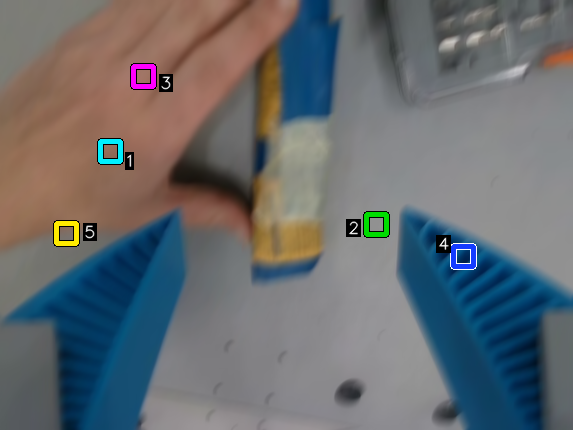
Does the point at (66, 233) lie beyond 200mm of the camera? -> Yes.
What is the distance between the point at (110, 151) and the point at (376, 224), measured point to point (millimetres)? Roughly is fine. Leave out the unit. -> 161
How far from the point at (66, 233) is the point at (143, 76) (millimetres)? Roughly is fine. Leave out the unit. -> 146
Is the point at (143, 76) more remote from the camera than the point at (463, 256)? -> Yes.
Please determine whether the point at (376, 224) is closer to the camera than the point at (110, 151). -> No.
